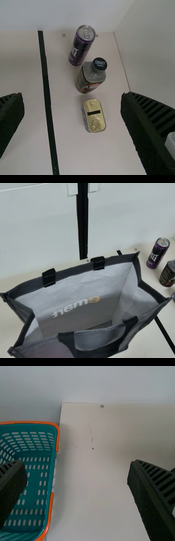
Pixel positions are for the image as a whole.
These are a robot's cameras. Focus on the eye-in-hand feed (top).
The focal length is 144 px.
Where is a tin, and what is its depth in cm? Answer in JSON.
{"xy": [94, 116], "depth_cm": 43.9}
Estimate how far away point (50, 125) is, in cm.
44.1
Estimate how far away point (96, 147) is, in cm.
45.3
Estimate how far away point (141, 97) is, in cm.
10.1
